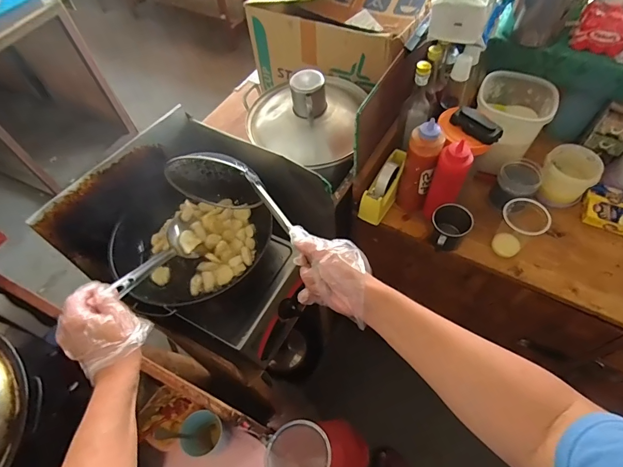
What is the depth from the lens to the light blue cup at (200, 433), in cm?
67.9
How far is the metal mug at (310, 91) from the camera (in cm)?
83.3
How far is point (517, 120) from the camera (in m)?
0.803
